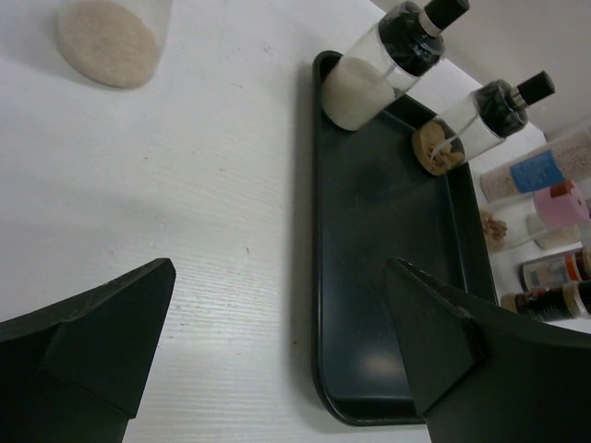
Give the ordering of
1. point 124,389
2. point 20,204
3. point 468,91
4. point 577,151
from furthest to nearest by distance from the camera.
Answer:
point 468,91, point 577,151, point 20,204, point 124,389

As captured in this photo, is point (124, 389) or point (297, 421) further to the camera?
point (297, 421)

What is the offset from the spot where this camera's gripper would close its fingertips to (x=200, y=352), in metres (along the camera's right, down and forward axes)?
(-0.049, 0.060, 0.068)

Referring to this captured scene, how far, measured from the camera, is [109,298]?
3.96 inches

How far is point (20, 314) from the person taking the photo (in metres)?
0.176

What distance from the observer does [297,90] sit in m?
0.352

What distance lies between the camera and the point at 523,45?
1.982 ft

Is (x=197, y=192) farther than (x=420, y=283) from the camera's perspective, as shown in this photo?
Yes

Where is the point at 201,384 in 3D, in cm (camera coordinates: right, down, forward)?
(-5.1, 9.3, 21.1)

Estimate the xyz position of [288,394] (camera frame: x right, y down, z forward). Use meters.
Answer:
(0.000, 0.112, 0.239)

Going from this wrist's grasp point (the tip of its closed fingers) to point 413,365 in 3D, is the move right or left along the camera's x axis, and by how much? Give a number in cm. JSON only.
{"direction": "right", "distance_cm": 4.5}

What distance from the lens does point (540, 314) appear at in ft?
1.296

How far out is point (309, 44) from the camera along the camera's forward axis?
390 mm

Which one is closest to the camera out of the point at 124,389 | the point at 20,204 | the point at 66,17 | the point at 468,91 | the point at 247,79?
the point at 124,389

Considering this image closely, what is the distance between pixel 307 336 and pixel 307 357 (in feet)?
0.048

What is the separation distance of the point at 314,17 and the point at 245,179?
253 millimetres

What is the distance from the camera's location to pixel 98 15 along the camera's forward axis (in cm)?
23.8

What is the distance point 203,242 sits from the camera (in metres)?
0.243

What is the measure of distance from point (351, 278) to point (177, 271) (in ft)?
0.480

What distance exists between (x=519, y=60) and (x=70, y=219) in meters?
0.741

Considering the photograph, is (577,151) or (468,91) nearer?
(577,151)

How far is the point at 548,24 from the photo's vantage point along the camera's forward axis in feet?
1.857

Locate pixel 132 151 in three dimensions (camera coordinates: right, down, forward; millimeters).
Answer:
(-104, -50, 237)

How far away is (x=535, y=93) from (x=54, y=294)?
426 mm

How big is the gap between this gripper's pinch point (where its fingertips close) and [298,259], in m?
0.134

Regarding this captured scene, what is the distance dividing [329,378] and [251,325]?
7.2 cm

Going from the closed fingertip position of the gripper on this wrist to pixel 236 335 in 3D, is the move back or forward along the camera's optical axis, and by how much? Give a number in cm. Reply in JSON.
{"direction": "forward", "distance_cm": 8.4}
